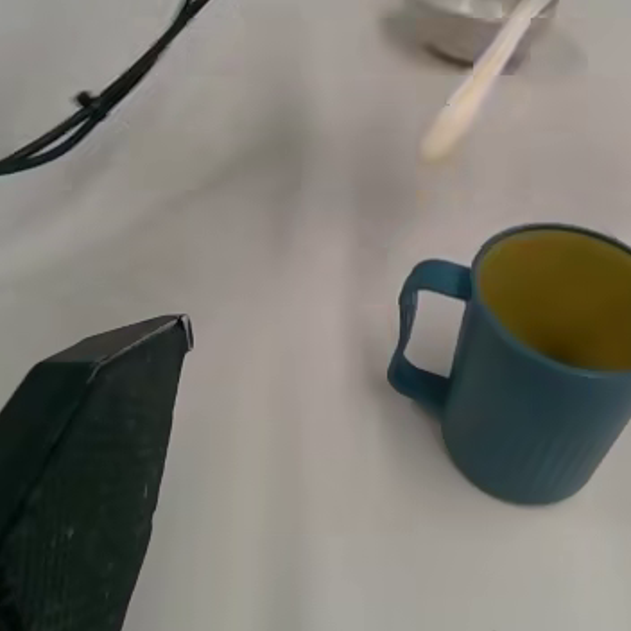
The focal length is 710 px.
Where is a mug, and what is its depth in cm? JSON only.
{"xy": [533, 364], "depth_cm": 23.3}
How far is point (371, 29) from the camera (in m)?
0.589
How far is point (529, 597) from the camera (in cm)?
26.0
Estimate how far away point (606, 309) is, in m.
0.275
